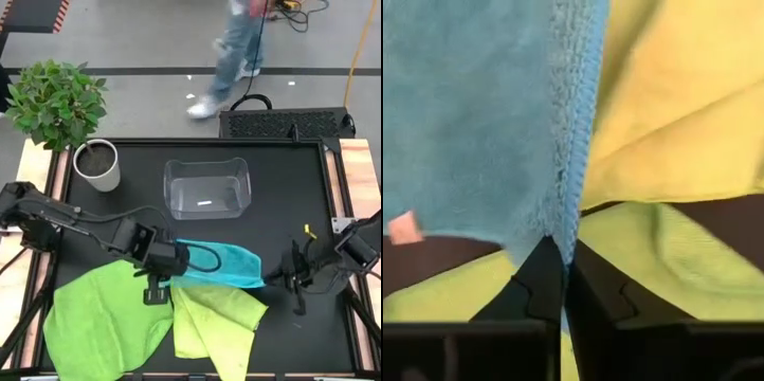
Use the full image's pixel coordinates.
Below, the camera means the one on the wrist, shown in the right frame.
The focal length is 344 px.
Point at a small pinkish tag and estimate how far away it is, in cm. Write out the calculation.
Position in the image: (405, 226)
Edges: (397, 216), (409, 244)
Apparent size = √((409 - 397)² + (244 - 216)²) = 30 px
True size ≈ 2.2 cm
Distance from the camera = focal length · true size / apparent size = 344 · 2.2 / 30 = 25.2 cm
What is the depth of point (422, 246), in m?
0.255
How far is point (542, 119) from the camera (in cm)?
24.5
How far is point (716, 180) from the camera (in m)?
0.252
